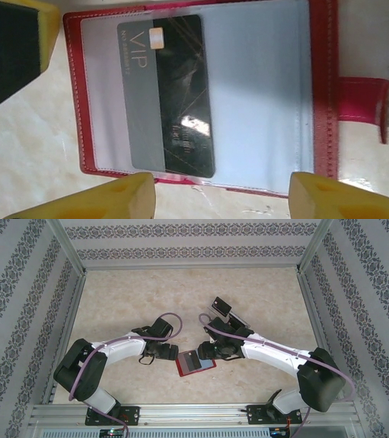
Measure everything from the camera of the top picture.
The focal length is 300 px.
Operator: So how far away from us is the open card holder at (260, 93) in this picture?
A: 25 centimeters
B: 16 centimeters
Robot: B
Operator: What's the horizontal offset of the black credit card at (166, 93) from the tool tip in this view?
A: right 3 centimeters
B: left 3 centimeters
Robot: B
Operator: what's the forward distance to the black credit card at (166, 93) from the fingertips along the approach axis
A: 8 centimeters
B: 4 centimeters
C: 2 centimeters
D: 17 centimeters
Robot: A
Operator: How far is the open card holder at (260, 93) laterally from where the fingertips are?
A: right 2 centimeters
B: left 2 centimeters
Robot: A
